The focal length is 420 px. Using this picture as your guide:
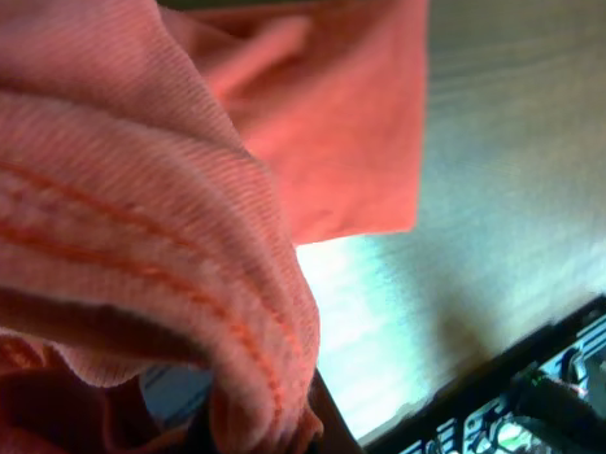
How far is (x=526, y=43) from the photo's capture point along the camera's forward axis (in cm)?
33.9

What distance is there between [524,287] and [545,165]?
136 millimetres

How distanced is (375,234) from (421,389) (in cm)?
20.2

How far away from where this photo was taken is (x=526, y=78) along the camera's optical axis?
353 mm

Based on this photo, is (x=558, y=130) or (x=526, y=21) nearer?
(x=526, y=21)

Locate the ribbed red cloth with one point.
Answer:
(78,214)

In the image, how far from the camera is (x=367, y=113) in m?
0.28

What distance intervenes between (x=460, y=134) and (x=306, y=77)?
0.15 m

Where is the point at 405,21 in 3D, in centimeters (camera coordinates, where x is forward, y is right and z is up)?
(26.7, 6.3, 12.8)

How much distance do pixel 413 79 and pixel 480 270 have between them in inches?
8.33

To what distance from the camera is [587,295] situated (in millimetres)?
549

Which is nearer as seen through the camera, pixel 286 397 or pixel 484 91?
pixel 286 397

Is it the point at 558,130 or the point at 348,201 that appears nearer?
the point at 348,201

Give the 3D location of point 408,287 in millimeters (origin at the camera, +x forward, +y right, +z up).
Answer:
(367, 89, -52)

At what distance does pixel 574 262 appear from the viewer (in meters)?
0.50

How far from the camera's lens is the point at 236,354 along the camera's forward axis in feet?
0.22

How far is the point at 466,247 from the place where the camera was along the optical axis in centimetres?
38.8

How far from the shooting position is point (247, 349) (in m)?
0.07
